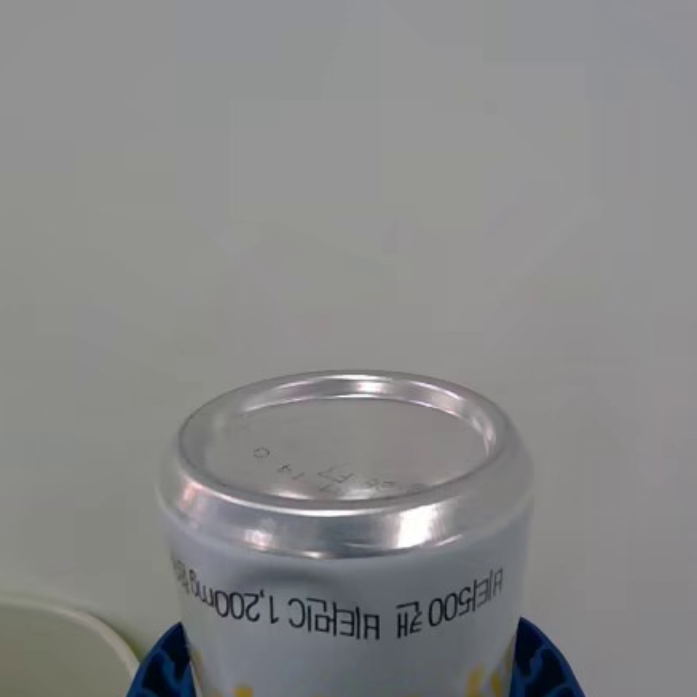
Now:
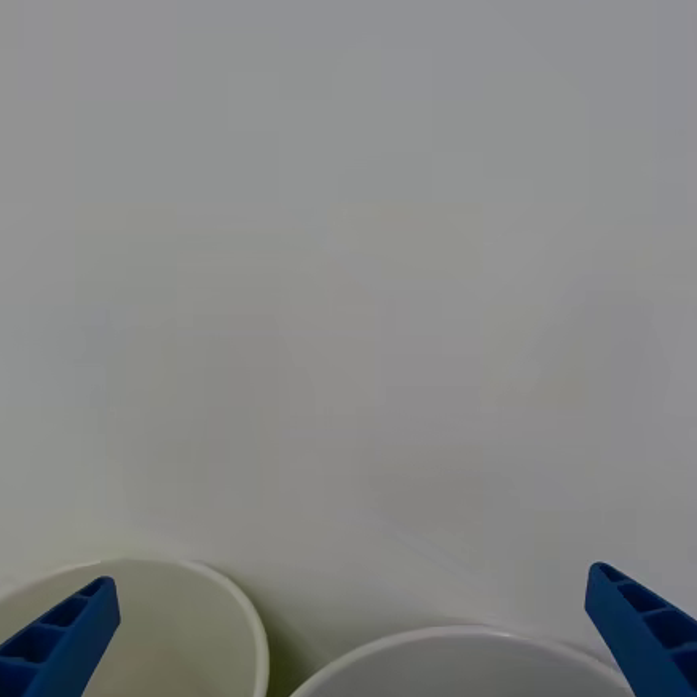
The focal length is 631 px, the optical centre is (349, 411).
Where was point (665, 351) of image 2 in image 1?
[681, 379]
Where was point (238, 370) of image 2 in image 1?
[140, 376]
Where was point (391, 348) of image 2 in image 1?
[331, 357]
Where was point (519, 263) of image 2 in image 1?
[499, 254]
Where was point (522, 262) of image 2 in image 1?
[503, 252]
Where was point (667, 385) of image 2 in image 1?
[680, 423]
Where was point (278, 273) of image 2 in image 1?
[193, 254]
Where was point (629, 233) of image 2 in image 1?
[644, 220]
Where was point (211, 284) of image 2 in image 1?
[110, 264]
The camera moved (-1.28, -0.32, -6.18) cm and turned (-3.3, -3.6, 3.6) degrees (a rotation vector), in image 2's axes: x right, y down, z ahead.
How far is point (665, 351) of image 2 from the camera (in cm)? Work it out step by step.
Same point in image 1: (681, 379)
Lens distortion: small
Without the rotation = (681, 379) rotated by (3.3, 3.6, -3.6) degrees = (732, 318)
Shift in x = 732 - 665 = 67 px
Pixels from centre = 732 - 349 = 383 px
Depth = (focal length · move right - pixels from centre · move ahead) / shift = (631 · (-1.28) - 383 · (-6.18)) / 67 = (-807.68 - (-2366.94)) / 67 = 1559.26 / 67 = 23.3 cm
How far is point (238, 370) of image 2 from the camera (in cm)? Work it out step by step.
Same point in image 1: (140, 376)
Lens distortion: small
Without the rotation = (140, 376) rotated by (3.3, 3.6, -3.6) degrees = (179, 352)
Shift in x = 179 - 238 = -59 px
Pixels from centre = 179 - 349 = -170 px
Depth = (focal length · move right - pixels from centre · move ahead) / shift = (631 · (-1.28) - (-170) · (-6.18)) / (-59) = (-807.68 - 1050.6) / (-59) = -1858.28 / (-59) = 31.5 cm
